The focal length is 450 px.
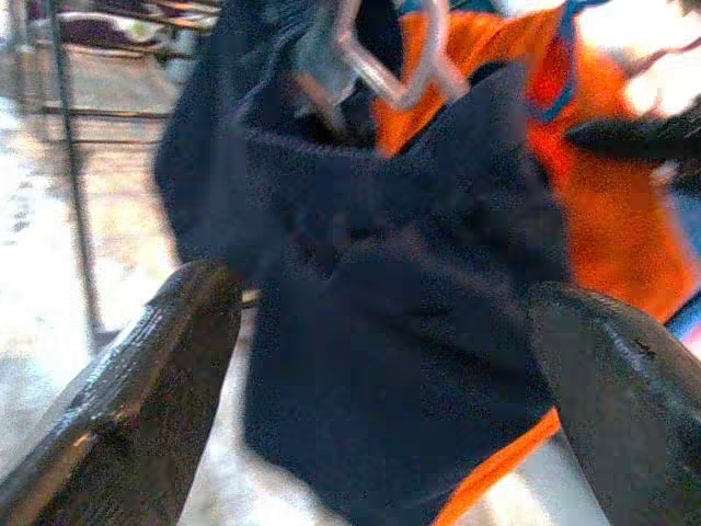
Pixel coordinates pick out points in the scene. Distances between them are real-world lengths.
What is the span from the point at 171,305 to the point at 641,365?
7.5 cm

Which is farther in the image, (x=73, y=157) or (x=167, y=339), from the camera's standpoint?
(x=73, y=157)

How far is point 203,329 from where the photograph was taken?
77 millimetres

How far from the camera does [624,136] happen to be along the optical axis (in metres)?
0.297

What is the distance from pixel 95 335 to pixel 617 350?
0.855m

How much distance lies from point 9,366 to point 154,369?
2.780ft

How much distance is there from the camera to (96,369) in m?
0.063

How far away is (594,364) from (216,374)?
6.8 cm

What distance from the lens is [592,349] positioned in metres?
0.076

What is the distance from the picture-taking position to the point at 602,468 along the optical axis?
73 mm

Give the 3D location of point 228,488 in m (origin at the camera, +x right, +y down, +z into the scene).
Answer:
(-0.201, 0.362, 0.701)

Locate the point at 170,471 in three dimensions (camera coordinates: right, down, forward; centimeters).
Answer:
(-2.8, 3.2, 6.6)

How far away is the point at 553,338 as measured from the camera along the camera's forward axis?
8.9cm

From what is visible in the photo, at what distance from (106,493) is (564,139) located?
34.6 centimetres

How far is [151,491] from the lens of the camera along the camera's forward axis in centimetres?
6.2

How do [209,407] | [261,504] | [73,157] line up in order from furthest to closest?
1. [261,504]
2. [73,157]
3. [209,407]

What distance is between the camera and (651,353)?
66 mm

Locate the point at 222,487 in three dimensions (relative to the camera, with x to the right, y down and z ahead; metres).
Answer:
(-0.209, 0.360, 0.700)

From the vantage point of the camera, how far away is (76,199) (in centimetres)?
61.8

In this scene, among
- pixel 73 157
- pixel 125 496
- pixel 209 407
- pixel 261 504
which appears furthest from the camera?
pixel 261 504

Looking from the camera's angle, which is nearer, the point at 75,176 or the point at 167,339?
the point at 167,339

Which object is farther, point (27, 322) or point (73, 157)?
point (27, 322)
